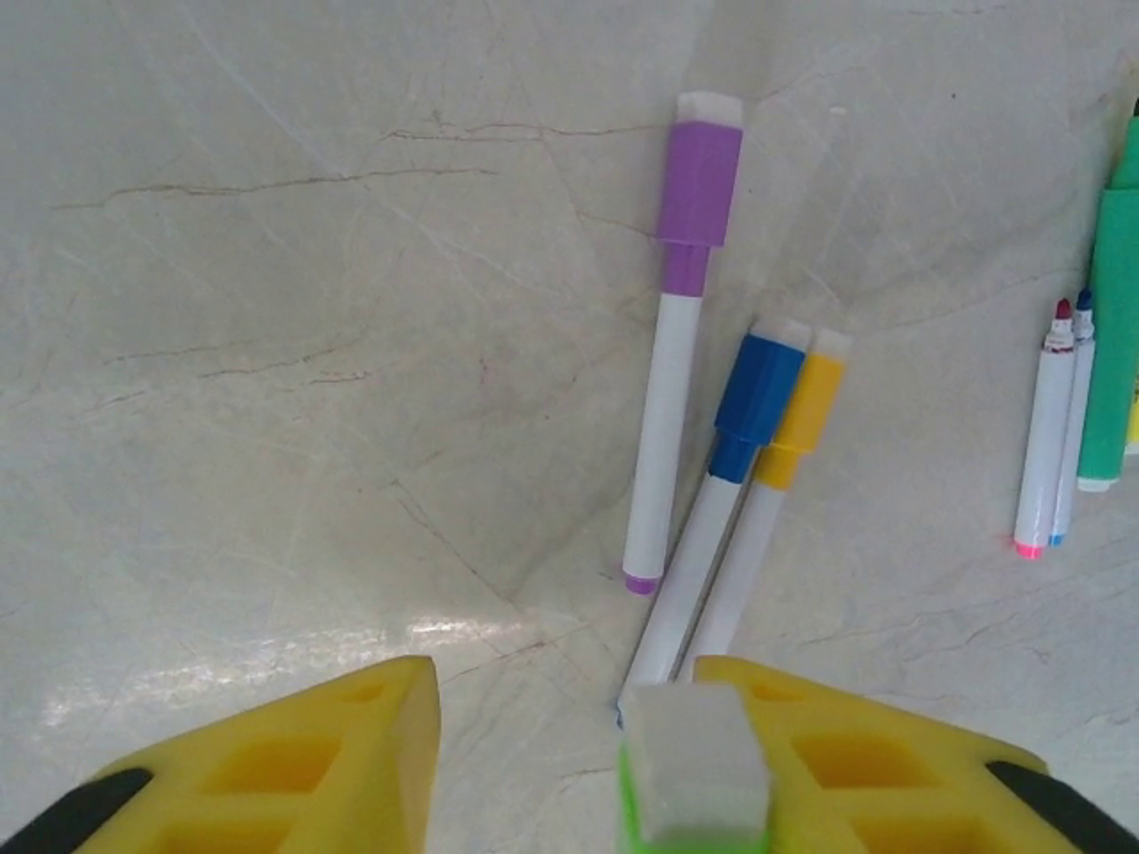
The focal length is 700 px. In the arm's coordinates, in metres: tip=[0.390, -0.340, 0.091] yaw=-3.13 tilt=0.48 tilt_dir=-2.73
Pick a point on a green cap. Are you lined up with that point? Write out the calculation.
Green cap: at (694, 783)
Spot straight below the gripper: (428, 519)
Offset right in the picture ≈ -0.001 m
Offset up in the picture ≈ 0.010 m, ignoring height (the point only appears below the landing spot because of the viewpoint)
Picture right, in the arm's axes = (cos(yaw), sin(yaw)) = (cos(-3.13), sin(-3.13)) = (-1.000, -0.012)
Picture up, in the arm's axes = (-sin(yaw), cos(yaw)) = (0.012, -1.000)
Move = offset right * picture right + offset up * picture up = -0.001 * (-1.000, -0.012) + 0.010 * (0.012, -1.000) = (0.001, -0.010) m
Goal = tip + move = (0.390, -0.340) + (0.001, -0.010) = (0.391, -0.350) m
Length of the move = sqrt(0.001^2 + (-0.010)^2) = 0.010 m
Lined up (within 0.02 m)? 0.010 < 0.02, so yes
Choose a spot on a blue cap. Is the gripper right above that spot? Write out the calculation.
Blue cap: at (760, 383)
Spot straight below the gripper: (428, 519)
Offset right in the picture ≈ 0.076 m
Offset up in the picture ≈ 0.025 m
Picture right, in the arm's axes = (cos(yaw), sin(yaw)) = (cos(-3.13), sin(-3.13)) = (-1.000, -0.012)
Picture up, in the arm's axes = (-sin(yaw), cos(yaw)) = (0.012, -1.000)
Move = offset right * picture right + offset up * picture up = 0.076 * (-1.000, -0.012) + 0.025 * (0.012, -1.000) = (-0.076, -0.026) m
Goal = tip + move = (0.390, -0.340) + (-0.076, -0.026) = (0.314, -0.366) m
Length of the move = sqrt((-0.076)^2 + (-0.026)^2) = 0.080 m
Lined up (within 0.02 m)? 0.080 >= 0.02, so no
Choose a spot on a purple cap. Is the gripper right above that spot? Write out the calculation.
Purple cap: at (700, 178)
Spot straight below the gripper: (428, 519)
Offset right in the picture ≈ 0.057 m
Offset up in the picture ≈ 0.070 m
Picture right, in the arm's axes = (cos(yaw), sin(yaw)) = (cos(-3.13), sin(-3.13)) = (-1.000, -0.012)
Picture up, in the arm's axes = (-sin(yaw), cos(yaw)) = (0.012, -1.000)
Move = offset right * picture right + offset up * picture up = 0.057 * (-1.000, -0.012) + 0.070 * (0.012, -1.000) = (-0.056, -0.071) m
Goal = tip + move = (0.390, -0.340) + (-0.056, -0.071) = (0.334, -0.411) m
Length of the move = sqrt((-0.056)^2 + (-0.071)^2) = 0.090 m
Lined up (within 0.02 m)? 0.090 >= 0.02, so no
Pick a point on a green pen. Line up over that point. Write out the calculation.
Green pen: at (1113, 321)
Spot straight below the gripper: (428, 519)
Offset right in the picture ≈ 0.213 m
Offset up in the picture ≈ 0.033 m
Picture right, in the arm's axes = (cos(yaw), sin(yaw)) = (cos(-3.13), sin(-3.13)) = (-1.000, -0.012)
Picture up, in the arm's axes = (-sin(yaw), cos(yaw)) = (0.012, -1.000)
Move = offset right * picture right + offset up * picture up = 0.213 * (-1.000, -0.012) + 0.033 * (0.012, -1.000) = (-0.213, -0.036) m
Goal = tip + move = (0.390, -0.340) + (-0.213, -0.036) = (0.177, -0.376) m
Length of the move = sqrt((-0.213)^2 + (-0.036)^2) = 0.216 m
Lined up already (within 0.02 m)? 0.216 >= 0.02, so no
